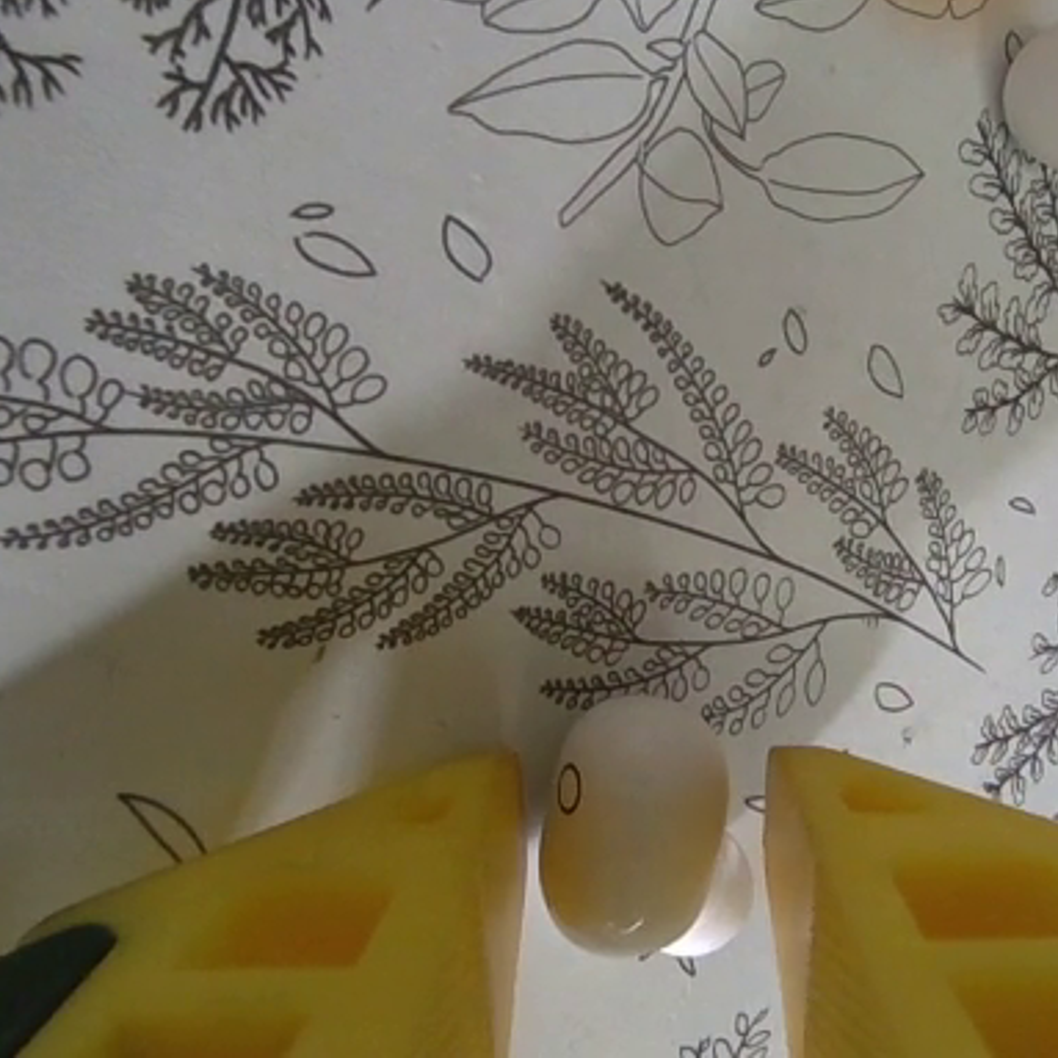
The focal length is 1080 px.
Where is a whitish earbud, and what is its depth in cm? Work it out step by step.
Location: (642, 866)
Edge pixels: (646, 700), (646, 951)
Size in pixels = 951 − 700 = 251 px
Physical size ≈ 2.0 cm
Depth = focal length × physical size / size in pixels = 1080 × 2.0 / 251 = 8.6 cm
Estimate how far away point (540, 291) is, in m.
0.09
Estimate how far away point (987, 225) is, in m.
0.12
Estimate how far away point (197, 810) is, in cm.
8.0
